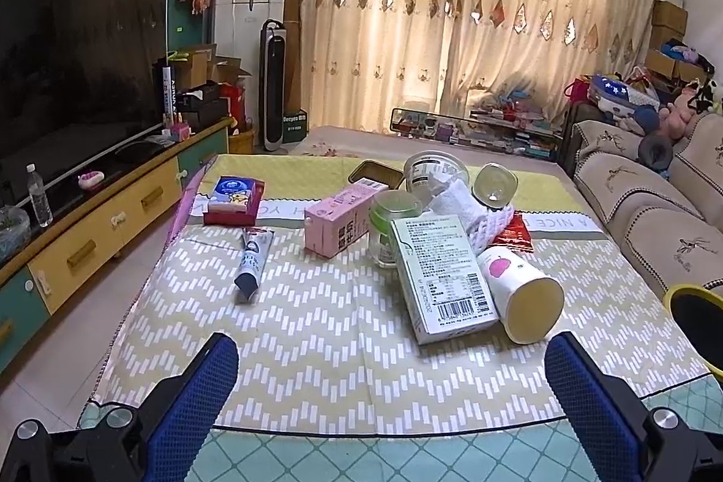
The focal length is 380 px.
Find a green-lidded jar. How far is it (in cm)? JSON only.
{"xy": [390, 206], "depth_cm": 39.6}
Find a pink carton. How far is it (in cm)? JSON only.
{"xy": [336, 222], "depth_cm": 40.5}
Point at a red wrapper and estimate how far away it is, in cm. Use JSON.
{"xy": [516, 236], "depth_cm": 40.7}
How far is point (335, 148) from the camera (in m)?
2.36
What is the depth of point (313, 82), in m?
2.86
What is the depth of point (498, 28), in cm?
253.1
